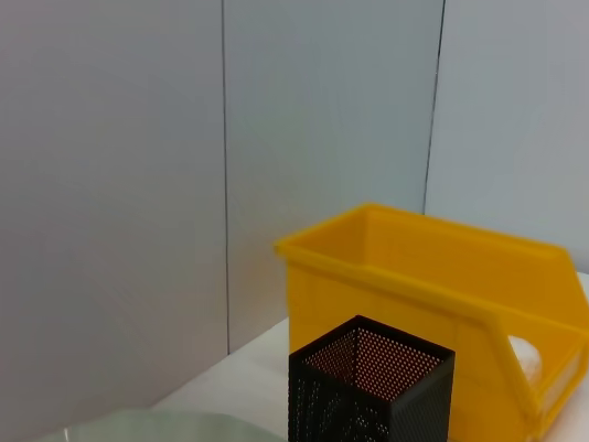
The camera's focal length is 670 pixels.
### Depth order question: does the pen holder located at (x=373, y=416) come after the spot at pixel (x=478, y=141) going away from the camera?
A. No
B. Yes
A

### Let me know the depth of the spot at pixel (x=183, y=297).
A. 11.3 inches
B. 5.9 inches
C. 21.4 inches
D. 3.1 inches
C

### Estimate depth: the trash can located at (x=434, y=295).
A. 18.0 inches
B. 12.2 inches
A

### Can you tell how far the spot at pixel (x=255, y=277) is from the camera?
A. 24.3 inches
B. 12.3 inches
A

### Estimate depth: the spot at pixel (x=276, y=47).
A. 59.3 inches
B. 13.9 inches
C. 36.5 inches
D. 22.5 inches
D

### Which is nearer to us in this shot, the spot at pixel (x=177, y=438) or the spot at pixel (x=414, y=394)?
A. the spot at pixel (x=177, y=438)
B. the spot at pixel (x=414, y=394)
B

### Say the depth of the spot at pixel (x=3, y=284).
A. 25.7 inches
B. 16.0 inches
B

